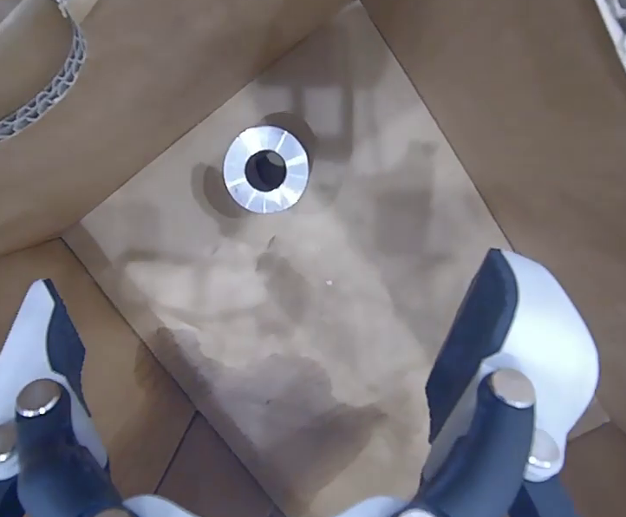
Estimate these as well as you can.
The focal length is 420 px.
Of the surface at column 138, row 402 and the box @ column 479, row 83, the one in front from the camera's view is the box @ column 479, row 83.
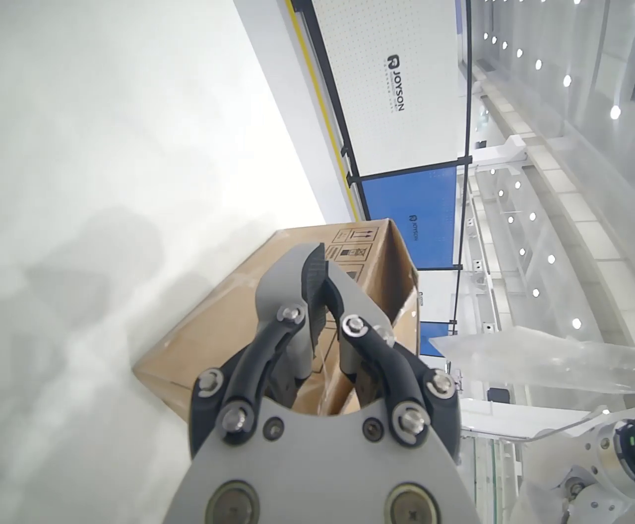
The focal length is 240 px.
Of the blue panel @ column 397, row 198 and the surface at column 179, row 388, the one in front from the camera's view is the surface at column 179, row 388.
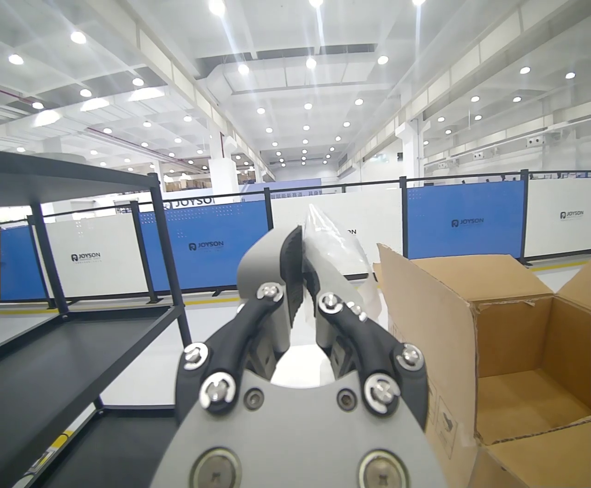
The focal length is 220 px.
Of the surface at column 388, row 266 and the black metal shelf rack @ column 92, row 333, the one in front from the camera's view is the surface at column 388, row 266.
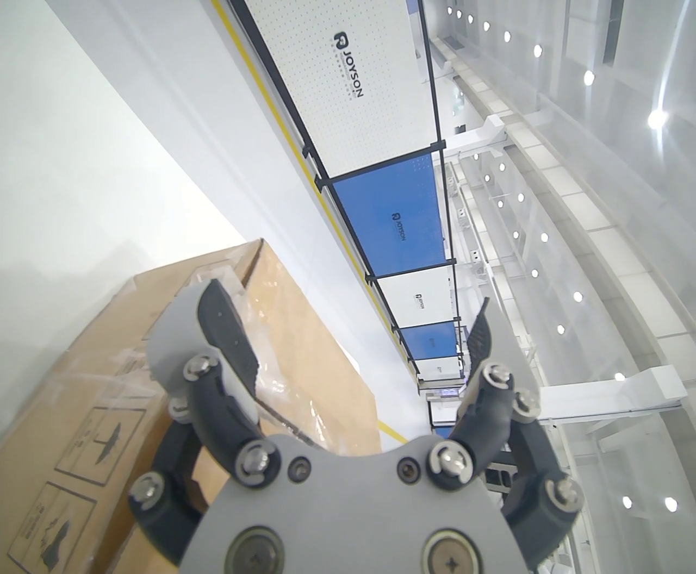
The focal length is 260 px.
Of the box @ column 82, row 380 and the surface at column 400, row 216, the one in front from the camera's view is the box @ column 82, row 380.
